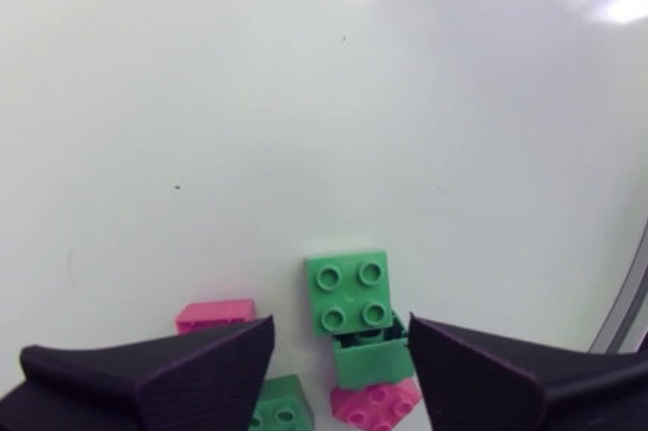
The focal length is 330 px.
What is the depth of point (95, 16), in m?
0.112
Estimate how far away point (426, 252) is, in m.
0.150
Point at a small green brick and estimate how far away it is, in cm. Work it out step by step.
Location: (372, 352)
Opposite edges: (335, 360), (405, 345)
Apparent size = sqrt((405 - 335)**2 + (360 - 345)**2) = 72 px
Physical size ~ 2.8 cm
Distance from the camera = focal length * physical size / apparent size = 330 * 2.8 / 72 = 12.8 cm
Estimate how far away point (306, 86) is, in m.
0.132
